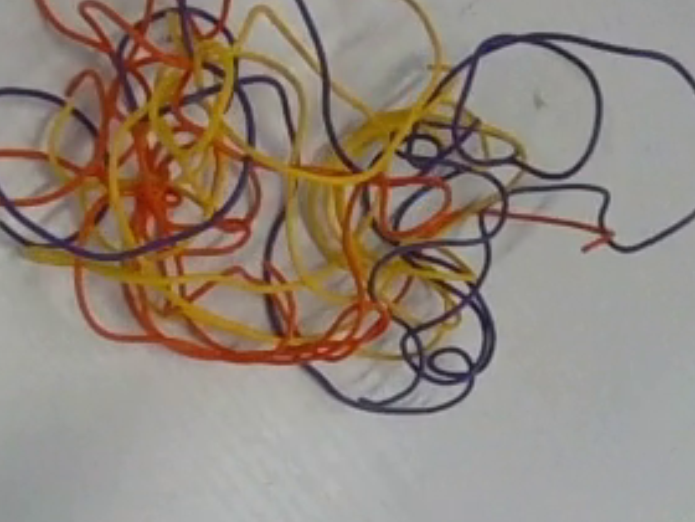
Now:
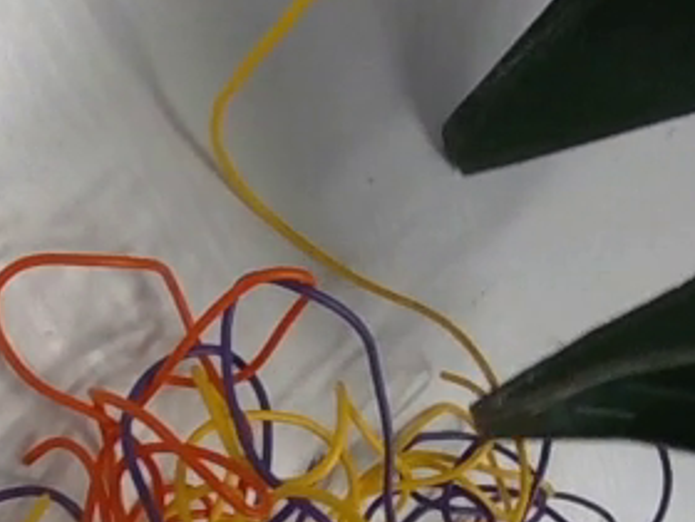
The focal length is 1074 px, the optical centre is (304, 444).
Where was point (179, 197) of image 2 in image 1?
out of view
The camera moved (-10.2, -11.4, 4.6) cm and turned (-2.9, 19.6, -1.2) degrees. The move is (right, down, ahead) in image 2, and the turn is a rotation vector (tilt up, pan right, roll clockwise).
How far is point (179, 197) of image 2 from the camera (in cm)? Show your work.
Match in image 1: out of view, so can't triangulate
Depth by eye ≈ 20.3 cm
